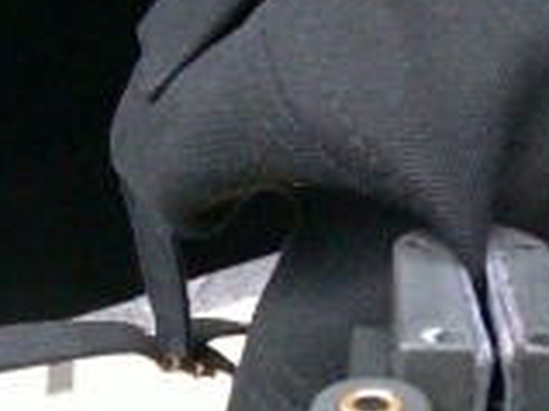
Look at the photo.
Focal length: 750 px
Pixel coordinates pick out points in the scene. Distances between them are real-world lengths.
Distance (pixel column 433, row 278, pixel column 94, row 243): 4.0 ft
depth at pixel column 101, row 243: 4.2 ft
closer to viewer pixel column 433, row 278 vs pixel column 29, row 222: Pixel column 433, row 278
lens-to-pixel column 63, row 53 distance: 3.7 ft
